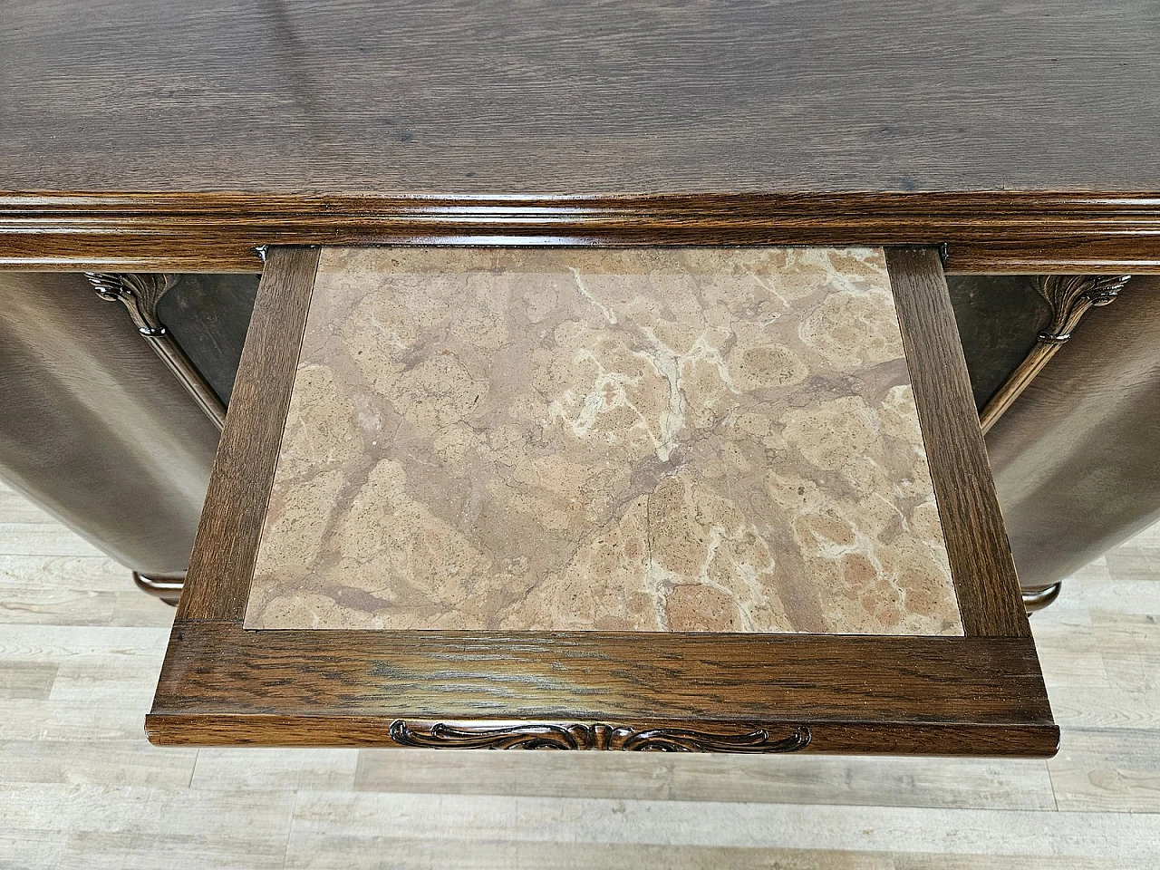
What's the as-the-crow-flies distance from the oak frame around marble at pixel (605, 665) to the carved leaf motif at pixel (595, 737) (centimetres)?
4.1 centimetres.
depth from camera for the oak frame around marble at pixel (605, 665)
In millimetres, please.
578 millimetres.
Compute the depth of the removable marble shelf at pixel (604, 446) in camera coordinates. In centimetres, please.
64.8 centimetres.
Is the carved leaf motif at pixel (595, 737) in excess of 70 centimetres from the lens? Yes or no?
No.
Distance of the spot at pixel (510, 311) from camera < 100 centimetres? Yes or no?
Yes.
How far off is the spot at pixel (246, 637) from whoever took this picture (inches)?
23.3 inches.
